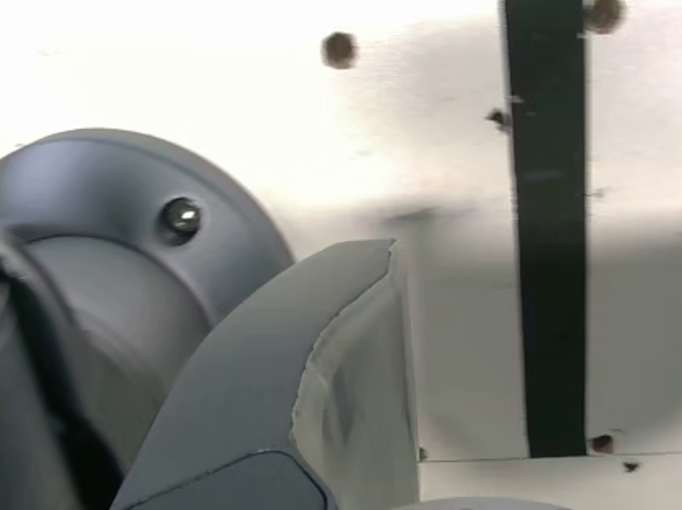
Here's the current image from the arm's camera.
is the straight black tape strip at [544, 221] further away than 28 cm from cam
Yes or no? no
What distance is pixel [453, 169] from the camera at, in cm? roughly 17.4 cm
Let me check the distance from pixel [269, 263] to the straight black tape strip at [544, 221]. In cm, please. roughly 7.8 cm
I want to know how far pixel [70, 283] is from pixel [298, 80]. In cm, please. roughly 7.5 cm
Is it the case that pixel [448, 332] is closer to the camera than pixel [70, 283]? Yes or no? no
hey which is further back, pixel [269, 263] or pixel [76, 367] pixel [269, 263]
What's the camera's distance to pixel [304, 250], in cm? roughly 19.2 cm
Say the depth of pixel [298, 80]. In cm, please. roughly 17.1 cm
